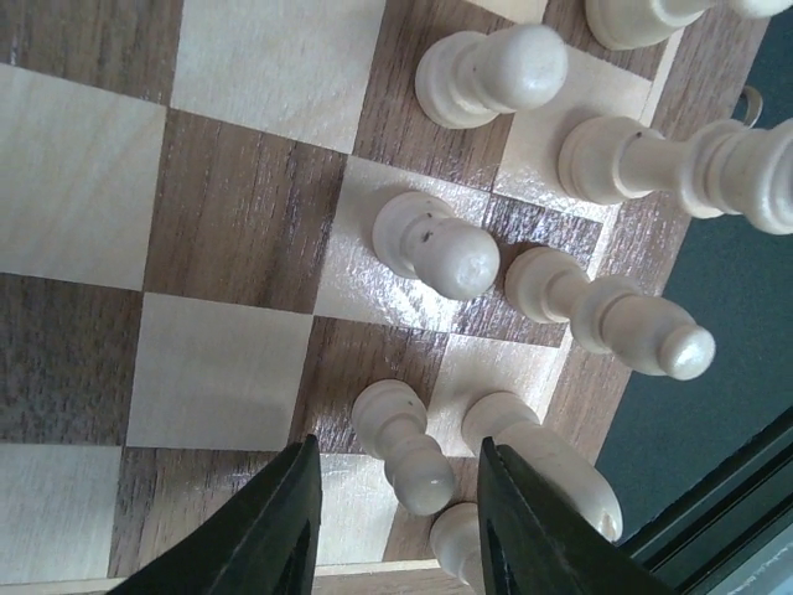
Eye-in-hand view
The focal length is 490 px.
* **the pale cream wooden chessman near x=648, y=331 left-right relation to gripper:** Right
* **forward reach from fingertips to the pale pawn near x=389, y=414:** 0.2 inches
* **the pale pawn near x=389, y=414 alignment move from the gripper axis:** Left 0.1 inches / up 0.3 inches
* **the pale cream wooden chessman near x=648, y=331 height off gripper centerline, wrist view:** Up 1.4 inches
